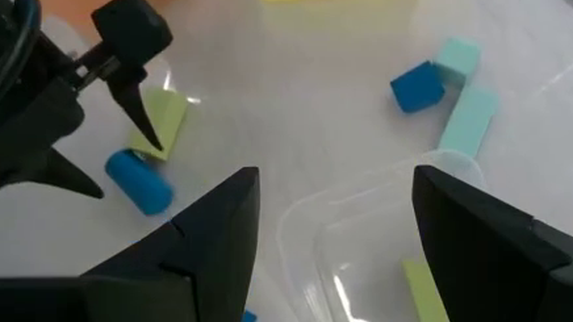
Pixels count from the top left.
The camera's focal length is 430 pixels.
Q1. Give the depth of the dark blue block at pixel (x=418, y=88) relative to the camera.
A1. ~35.7 cm.

Q2. Determine the length of the light teal block at pixel (x=476, y=105).
A2. ~5.7 cm.

Q3. Range to the light teal block at pixel (x=476, y=105)?
A3. ~34.9 cm.

Q4. Does the dark blue block at pixel (x=418, y=88) measure less than 1.9 cm from side to side? Yes or no?
A4. No.

Q5. To pick up the light teal block at pixel (x=476, y=105), how wide is it across?
A5. ~2.8 cm.

Q6. From the dark blue block at pixel (x=418, y=88), how far is the light teal block at pixel (x=476, y=105)?
A6. ~4.8 cm.

